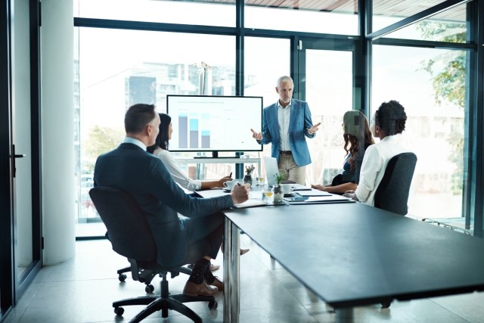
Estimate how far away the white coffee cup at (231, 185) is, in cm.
296.9
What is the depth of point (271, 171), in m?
3.253
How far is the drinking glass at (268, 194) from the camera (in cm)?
261.6
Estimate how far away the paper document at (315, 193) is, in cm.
292.2
